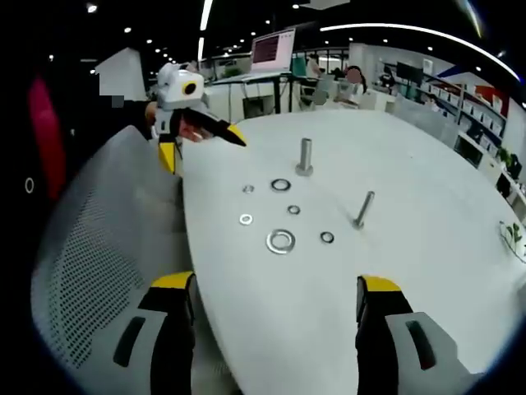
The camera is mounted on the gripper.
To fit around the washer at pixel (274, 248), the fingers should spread 35 millimeters.
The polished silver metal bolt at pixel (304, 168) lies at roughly 311 millimeters from the camera.
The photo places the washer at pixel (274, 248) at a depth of 208 millimeters.
